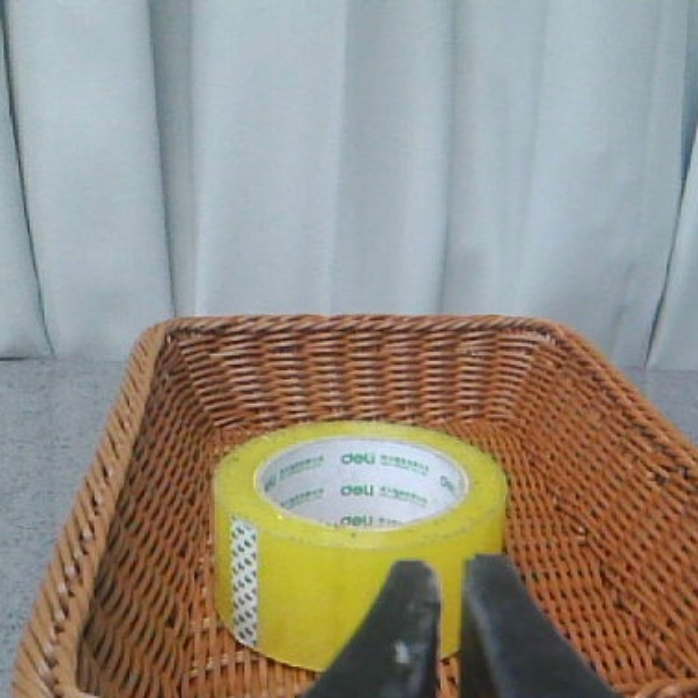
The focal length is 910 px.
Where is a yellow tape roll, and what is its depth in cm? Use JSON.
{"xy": [321, 500], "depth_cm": 37.3}
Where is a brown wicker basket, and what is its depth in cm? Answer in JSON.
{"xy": [687, 597], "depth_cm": 34.1}
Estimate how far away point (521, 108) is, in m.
0.610
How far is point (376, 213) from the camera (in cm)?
61.1
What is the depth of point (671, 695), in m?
0.238
